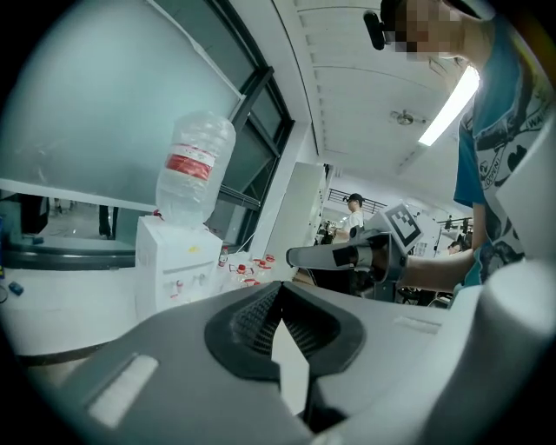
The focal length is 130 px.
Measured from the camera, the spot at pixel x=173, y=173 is 14 inches away.
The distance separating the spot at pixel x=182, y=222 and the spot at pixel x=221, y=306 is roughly 19 inches.
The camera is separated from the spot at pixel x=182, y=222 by 17 inches.
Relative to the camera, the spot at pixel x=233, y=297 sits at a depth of 3 inches.
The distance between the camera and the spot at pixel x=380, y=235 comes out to 5 inches.
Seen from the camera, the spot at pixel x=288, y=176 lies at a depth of 68 inches.
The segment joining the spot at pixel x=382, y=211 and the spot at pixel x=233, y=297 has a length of 8 inches.
